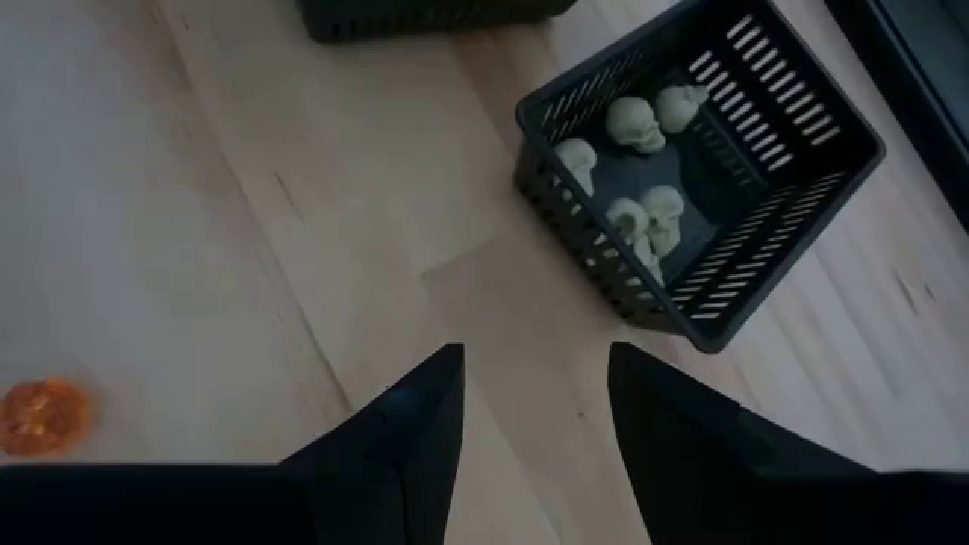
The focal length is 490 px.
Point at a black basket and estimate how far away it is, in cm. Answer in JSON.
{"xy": [778, 150], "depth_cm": 25.6}
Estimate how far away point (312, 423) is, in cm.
17.5
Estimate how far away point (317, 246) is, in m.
0.191
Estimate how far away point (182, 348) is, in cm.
16.9
